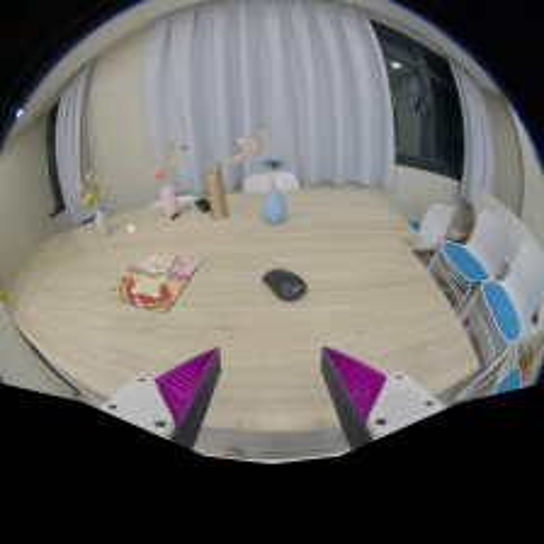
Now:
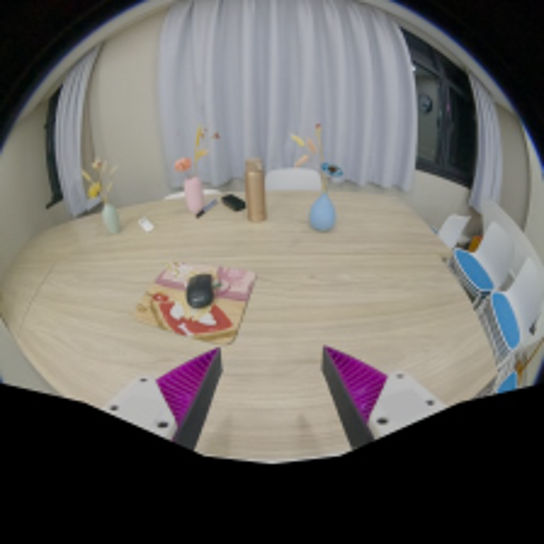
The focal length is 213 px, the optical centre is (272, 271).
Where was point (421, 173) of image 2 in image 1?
[405, 169]
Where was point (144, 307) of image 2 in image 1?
[115, 287]
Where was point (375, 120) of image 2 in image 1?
[348, 118]
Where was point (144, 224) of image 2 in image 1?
[129, 227]
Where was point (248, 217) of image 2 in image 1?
[212, 216]
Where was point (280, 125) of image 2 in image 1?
[255, 132]
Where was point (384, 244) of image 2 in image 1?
[337, 231]
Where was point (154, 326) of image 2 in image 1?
[118, 300]
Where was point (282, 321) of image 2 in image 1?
[212, 295]
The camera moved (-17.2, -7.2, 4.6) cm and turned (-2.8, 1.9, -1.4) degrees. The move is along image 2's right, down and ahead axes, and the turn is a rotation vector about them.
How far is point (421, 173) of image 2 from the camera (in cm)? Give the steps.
In image 1: (405, 169)
Lens distortion: too large to triangulate
Depth by eye ≈ 124.8 cm
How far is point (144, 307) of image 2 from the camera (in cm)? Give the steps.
In image 1: (115, 287)
Lens distortion: too large to triangulate
Depth by eye ≈ 42.6 cm
